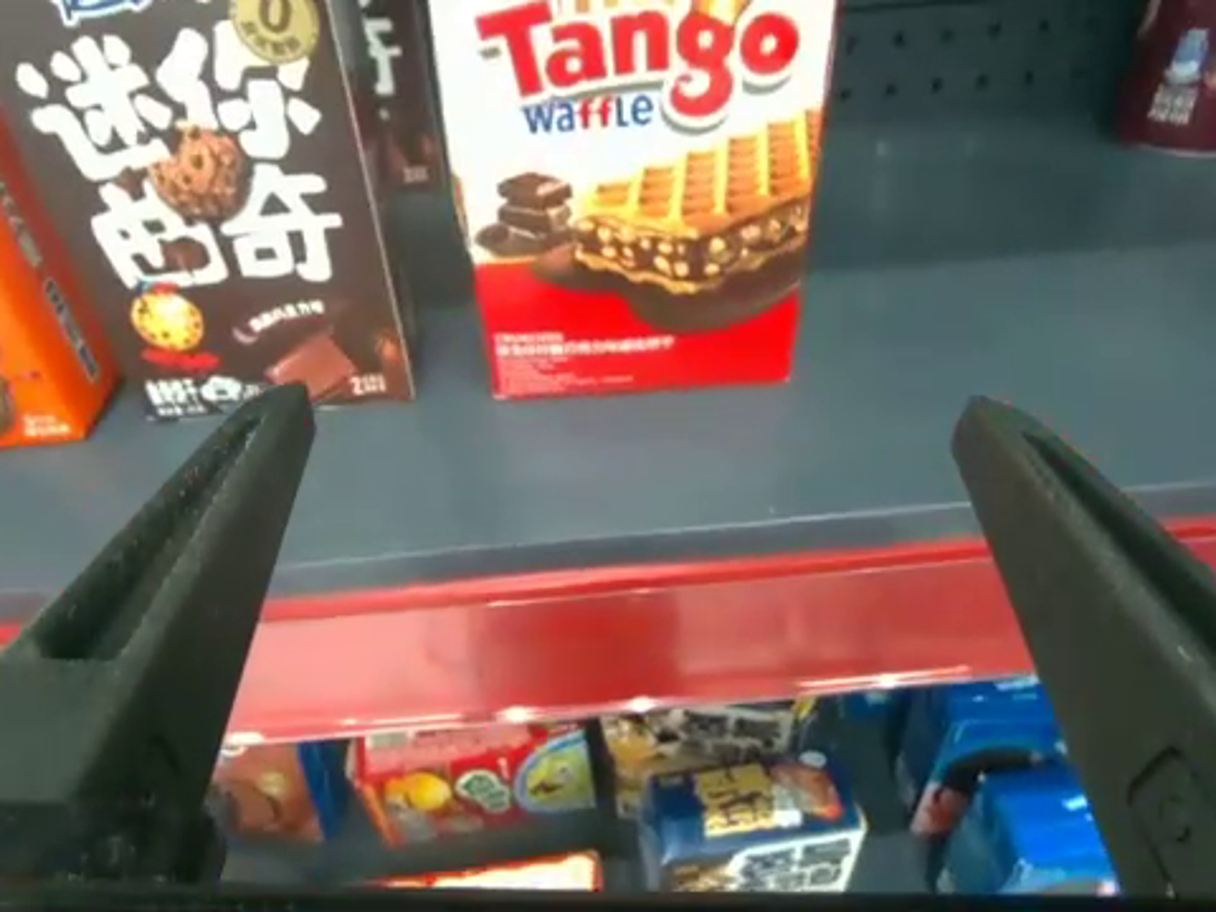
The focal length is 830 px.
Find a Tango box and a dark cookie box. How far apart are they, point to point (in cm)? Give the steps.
Tango box: pixel (642, 176), depth ≈ 22.4 cm
Dark cookie box: pixel (191, 206), depth ≈ 22.7 cm
Gap across the image ≈ 12.4 cm
Depth gap = 22.7 − 22.4 = 0.3 cm
Straight-line distance = √(gap across the image² + depth gap²) = √(12.4² + 0.3²) = 12.4 cm
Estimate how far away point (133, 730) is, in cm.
7.5
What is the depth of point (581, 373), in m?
0.265
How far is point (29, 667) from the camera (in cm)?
7.6
